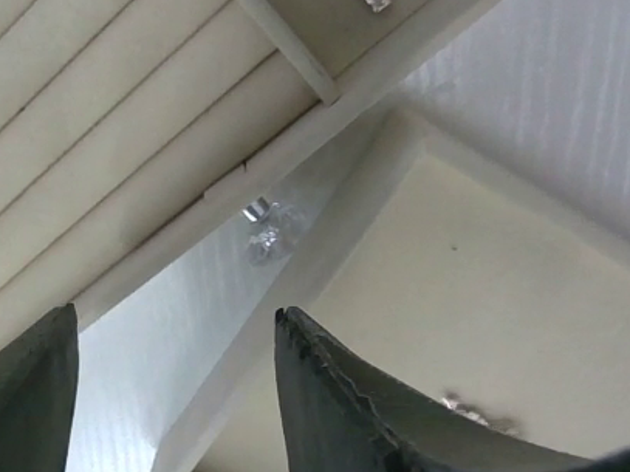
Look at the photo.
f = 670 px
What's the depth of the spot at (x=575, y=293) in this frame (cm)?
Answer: 19.1 cm.
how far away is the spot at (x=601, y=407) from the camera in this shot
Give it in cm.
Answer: 20.4 cm.
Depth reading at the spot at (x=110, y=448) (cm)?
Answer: 20.7 cm.
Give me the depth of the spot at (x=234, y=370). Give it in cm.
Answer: 18.3 cm.
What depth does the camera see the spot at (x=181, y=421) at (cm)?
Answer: 19.9 cm.
